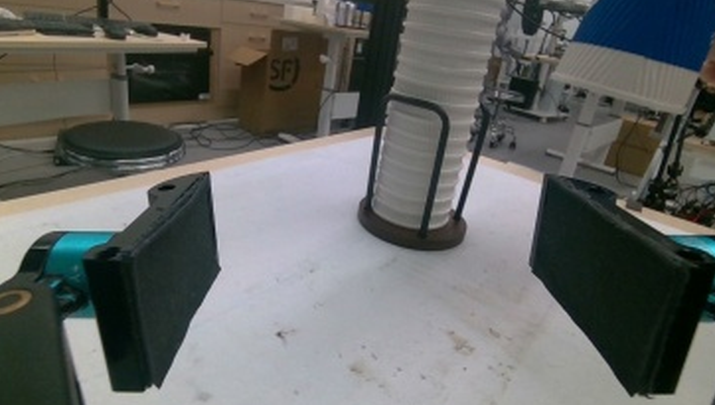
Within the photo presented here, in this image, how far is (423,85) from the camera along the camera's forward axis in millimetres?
352

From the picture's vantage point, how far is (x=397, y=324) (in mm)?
289

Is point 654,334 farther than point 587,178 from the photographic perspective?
No

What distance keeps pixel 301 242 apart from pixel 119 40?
4.359ft

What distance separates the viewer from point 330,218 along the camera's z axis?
421mm

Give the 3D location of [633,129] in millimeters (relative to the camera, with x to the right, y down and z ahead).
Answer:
(1935, -517, 3086)

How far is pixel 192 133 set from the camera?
8.334 ft

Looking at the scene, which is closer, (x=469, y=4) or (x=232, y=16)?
(x=469, y=4)

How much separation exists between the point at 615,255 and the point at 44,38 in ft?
4.867

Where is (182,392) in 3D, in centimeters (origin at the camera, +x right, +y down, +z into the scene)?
(-8.8, 9.5, 21.2)

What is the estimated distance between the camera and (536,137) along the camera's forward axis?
389.1 centimetres

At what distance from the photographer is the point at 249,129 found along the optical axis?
2.720 meters

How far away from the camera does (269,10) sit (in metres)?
2.830

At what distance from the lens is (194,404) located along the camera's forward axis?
0.207 m

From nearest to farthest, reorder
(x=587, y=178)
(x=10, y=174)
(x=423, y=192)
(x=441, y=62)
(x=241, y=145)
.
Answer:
(x=441, y=62), (x=423, y=192), (x=10, y=174), (x=241, y=145), (x=587, y=178)

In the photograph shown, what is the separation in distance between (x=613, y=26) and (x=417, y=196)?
0.632 feet

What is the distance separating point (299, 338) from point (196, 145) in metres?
2.309

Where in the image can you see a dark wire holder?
(413, 224)
